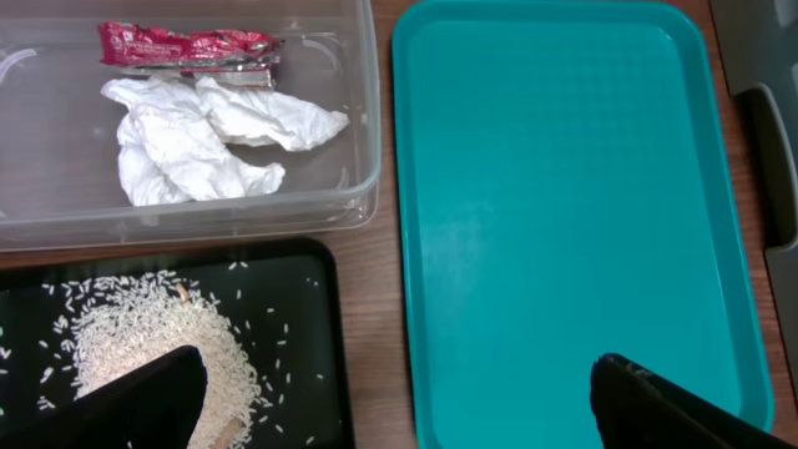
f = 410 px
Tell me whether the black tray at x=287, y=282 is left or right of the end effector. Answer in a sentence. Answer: The side of the gripper that the black tray at x=287, y=282 is on is the left.
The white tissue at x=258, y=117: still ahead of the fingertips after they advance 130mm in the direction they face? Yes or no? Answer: Yes
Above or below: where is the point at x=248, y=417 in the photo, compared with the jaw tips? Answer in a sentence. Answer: The point at x=248, y=417 appears below the jaw tips in the photo.
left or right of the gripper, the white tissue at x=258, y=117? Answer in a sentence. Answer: To grasp the white tissue at x=258, y=117, the jaws have to slide left.
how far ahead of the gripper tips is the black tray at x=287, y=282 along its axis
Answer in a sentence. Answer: Looking down the gripper's axis, the fingertips are behind the black tray at x=287, y=282 by 19.9cm.
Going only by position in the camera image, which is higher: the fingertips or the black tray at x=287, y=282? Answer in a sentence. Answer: The black tray at x=287, y=282 is higher in the camera image.
